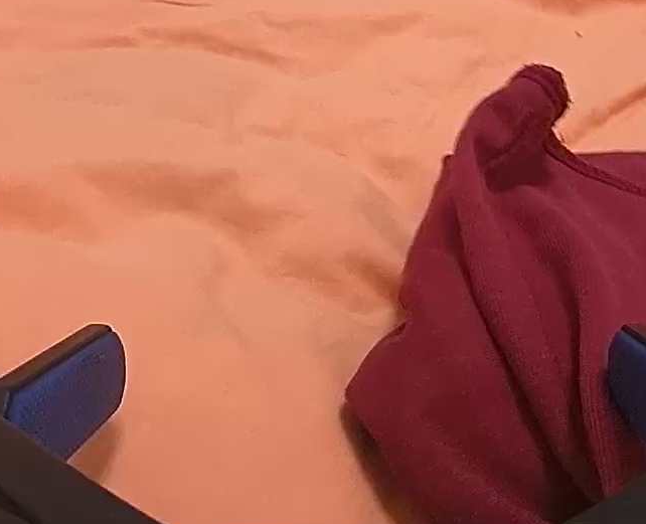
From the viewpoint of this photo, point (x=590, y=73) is 17 inches away.
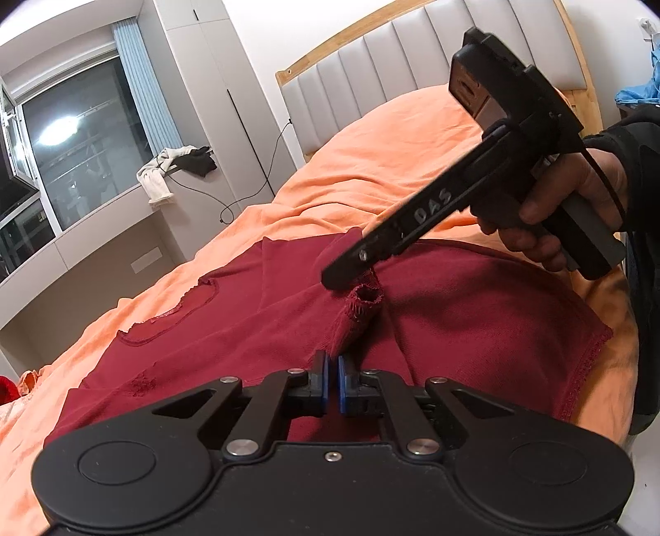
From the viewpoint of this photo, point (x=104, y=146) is 75 inches away.
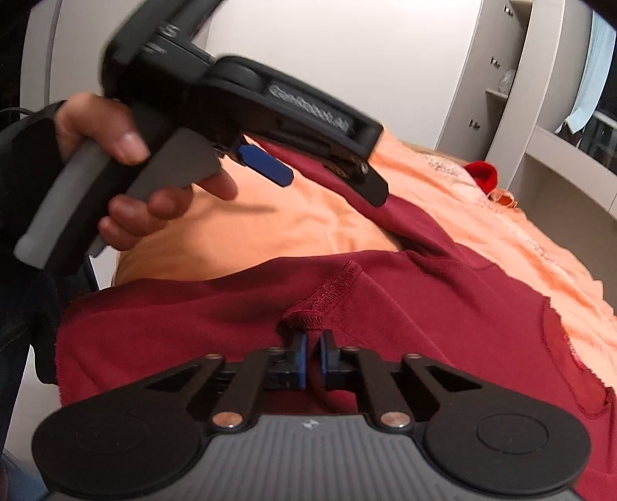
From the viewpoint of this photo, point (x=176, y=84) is 4 inches away.
